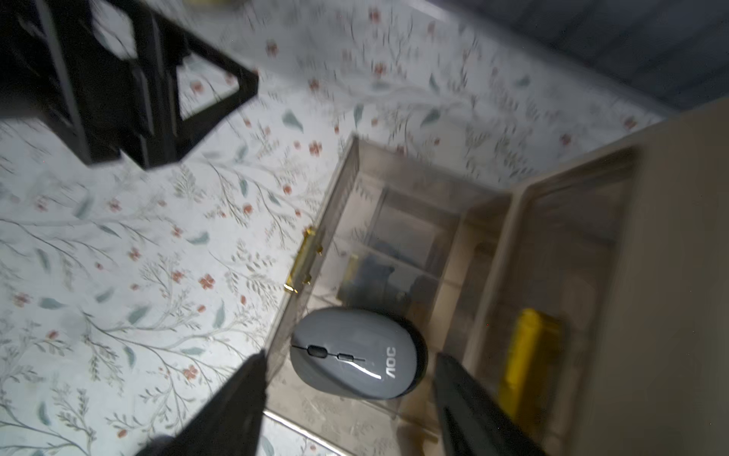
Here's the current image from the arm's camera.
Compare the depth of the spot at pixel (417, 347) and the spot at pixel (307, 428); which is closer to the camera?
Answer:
the spot at pixel (417, 347)
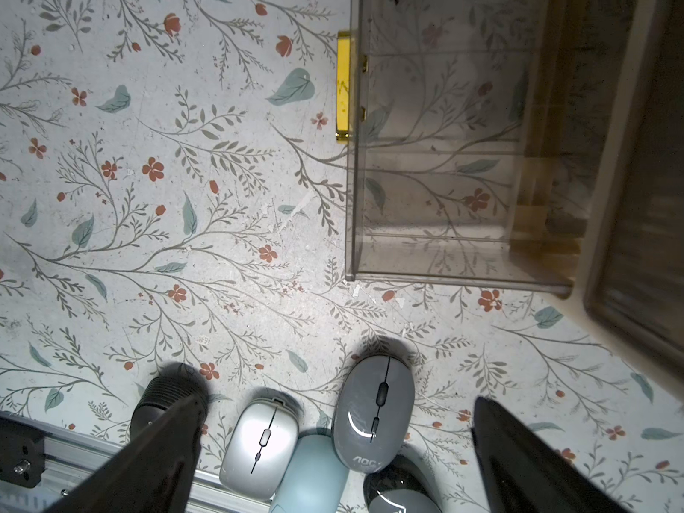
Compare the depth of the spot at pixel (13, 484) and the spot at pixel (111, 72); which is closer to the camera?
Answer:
the spot at pixel (111, 72)
